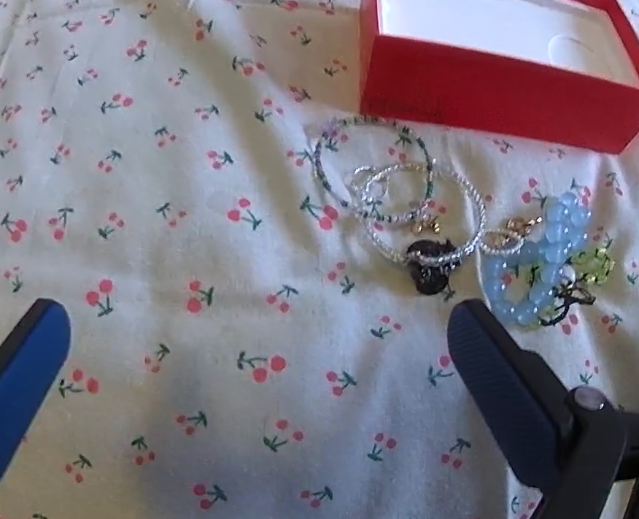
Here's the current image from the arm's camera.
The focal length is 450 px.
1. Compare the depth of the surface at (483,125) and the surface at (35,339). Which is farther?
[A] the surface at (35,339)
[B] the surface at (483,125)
B
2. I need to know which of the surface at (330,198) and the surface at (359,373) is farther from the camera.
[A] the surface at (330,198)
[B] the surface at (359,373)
A
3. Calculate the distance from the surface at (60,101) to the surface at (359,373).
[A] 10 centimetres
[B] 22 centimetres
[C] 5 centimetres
B
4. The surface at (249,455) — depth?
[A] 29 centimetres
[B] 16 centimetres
B
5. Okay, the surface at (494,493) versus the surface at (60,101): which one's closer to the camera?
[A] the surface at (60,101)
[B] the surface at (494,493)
B
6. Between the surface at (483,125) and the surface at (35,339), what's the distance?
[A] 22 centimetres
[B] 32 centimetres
A
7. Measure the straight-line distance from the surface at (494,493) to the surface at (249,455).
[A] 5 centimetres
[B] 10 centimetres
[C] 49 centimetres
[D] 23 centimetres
B
